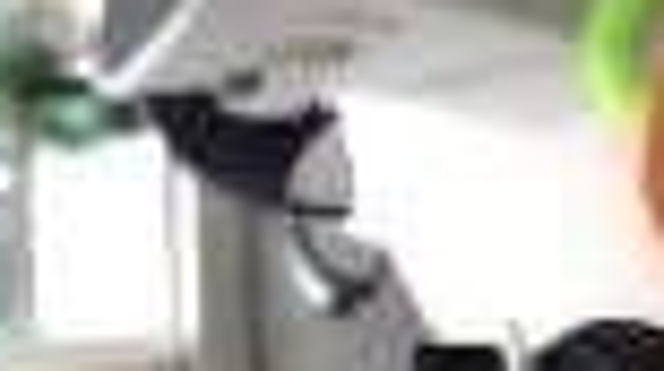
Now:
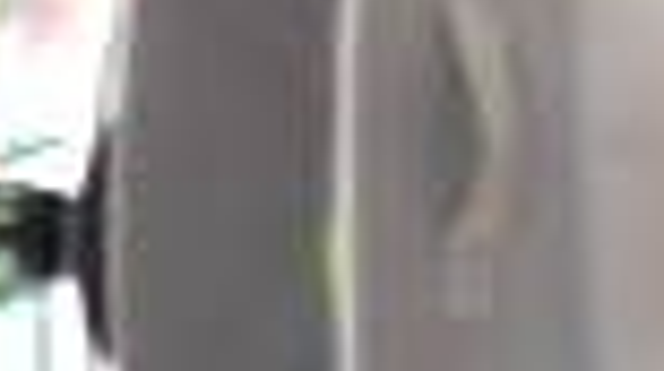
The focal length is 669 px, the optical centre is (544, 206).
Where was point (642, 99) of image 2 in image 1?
out of view
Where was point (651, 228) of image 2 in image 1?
out of view
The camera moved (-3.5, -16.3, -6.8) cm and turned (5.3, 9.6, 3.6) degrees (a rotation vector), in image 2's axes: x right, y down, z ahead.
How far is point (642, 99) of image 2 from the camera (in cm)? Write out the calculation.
Same point in image 1: out of view, so can't triangulate
Estimated depth ≈ 32.7 cm
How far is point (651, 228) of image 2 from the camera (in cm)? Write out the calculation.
Same point in image 1: out of view, so can't triangulate
Estimated depth ≈ 32.1 cm
